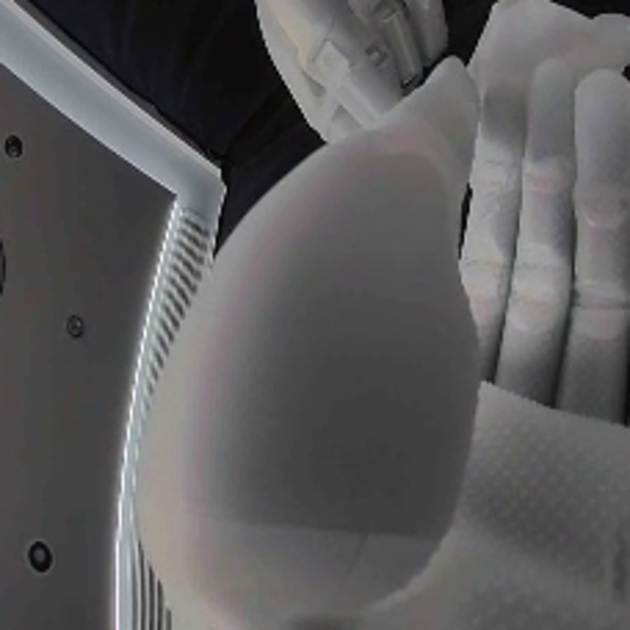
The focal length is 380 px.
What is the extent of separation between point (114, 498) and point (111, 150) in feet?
3.529

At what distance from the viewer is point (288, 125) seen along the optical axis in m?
1.424

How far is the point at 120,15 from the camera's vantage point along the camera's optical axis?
1.177m

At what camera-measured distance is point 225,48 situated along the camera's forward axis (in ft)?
4.122

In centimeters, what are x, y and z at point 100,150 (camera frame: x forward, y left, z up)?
(141.8, 92.4, 48.6)

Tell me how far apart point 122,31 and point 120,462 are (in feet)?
4.211

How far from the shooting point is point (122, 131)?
4.908 feet

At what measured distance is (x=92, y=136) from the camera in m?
1.394

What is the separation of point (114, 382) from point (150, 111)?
0.962m

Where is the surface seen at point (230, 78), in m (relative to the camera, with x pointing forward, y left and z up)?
(1.383, 0.372, 0.731)

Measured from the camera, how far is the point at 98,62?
140.6cm

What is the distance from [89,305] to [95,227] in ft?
0.787

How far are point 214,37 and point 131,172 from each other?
60.5cm

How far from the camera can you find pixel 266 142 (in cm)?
155.1

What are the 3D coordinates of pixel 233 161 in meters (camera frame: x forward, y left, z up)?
(1.791, 0.420, 0.583)

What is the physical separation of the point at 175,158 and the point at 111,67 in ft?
1.469

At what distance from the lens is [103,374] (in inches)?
52.49

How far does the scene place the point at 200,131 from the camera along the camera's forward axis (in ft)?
5.579
